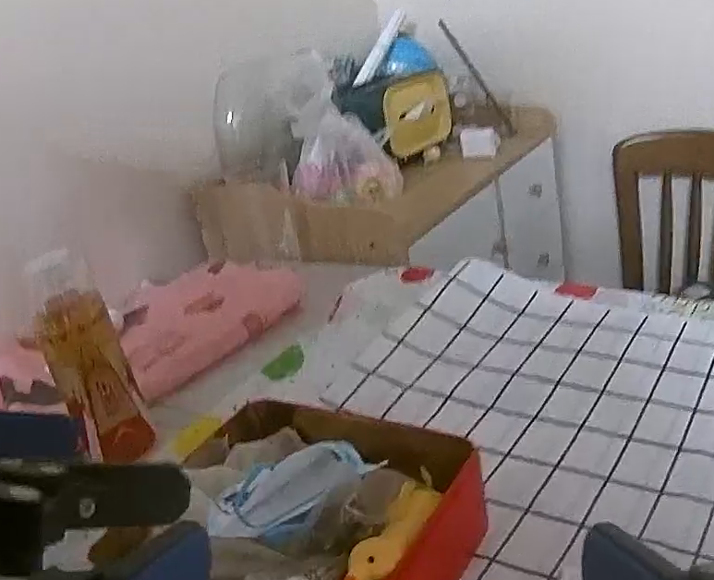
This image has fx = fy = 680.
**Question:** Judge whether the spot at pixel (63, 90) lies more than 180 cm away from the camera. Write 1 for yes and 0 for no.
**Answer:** 0

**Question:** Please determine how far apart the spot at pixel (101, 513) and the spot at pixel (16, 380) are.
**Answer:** 59.0 cm

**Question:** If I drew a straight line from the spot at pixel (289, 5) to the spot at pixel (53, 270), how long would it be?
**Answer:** 80.2 cm

